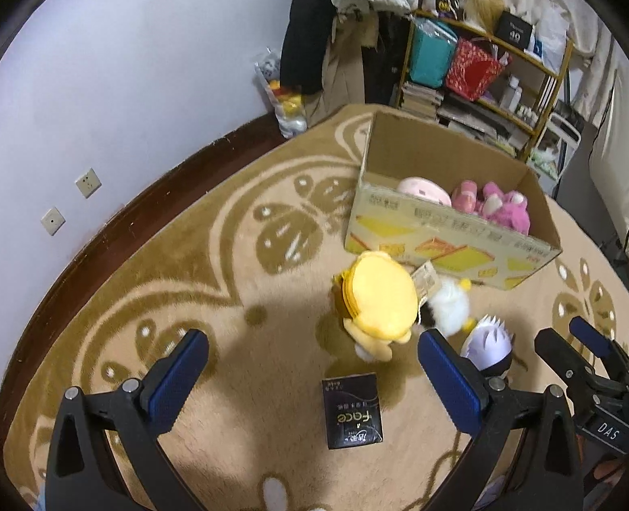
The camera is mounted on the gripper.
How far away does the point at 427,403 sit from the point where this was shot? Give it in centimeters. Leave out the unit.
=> 19.5
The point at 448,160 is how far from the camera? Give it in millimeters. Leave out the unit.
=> 285
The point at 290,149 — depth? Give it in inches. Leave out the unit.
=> 16.3
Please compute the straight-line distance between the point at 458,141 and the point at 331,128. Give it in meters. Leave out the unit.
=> 0.288
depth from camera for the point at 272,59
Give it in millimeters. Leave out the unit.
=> 845
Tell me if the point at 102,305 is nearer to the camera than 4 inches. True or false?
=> False.
